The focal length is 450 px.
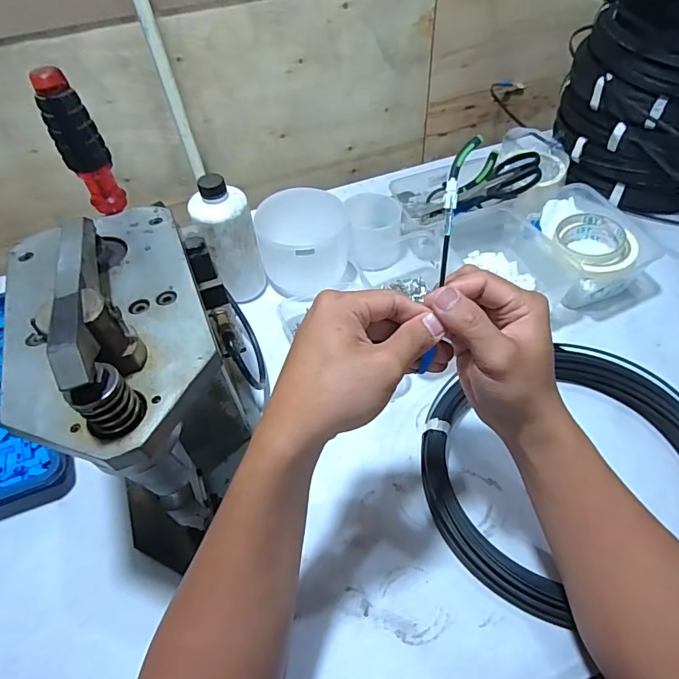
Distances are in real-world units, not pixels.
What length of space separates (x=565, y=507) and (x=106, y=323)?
32.3cm

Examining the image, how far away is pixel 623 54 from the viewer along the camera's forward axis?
0.618 metres

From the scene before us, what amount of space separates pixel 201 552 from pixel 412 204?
23.07 inches

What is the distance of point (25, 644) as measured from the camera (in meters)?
0.372

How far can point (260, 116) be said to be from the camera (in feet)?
2.673

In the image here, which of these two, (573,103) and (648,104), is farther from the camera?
(573,103)

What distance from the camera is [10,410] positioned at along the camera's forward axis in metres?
0.280

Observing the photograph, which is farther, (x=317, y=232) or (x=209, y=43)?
(x=209, y=43)

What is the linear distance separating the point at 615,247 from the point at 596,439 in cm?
25.3

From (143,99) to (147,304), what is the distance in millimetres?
535

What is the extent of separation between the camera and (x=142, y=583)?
41.3cm

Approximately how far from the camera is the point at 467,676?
0.336 meters

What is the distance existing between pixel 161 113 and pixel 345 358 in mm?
664

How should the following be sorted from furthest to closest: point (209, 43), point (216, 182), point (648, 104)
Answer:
1. point (209, 43)
2. point (648, 104)
3. point (216, 182)

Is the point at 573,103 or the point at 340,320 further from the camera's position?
the point at 573,103

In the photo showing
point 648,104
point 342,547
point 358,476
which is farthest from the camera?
point 648,104

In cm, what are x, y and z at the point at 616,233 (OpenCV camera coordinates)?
(35.2, -13.0, 58.4)

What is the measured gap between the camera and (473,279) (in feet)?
1.001

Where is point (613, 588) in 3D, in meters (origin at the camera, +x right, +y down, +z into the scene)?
(0.185, 0.169, 0.284)

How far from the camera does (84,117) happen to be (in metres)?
0.375

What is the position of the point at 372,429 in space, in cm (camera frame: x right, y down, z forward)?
(3.8, 10.5, 50.5)

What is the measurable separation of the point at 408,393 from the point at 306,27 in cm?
59.5

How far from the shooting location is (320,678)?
0.343 m
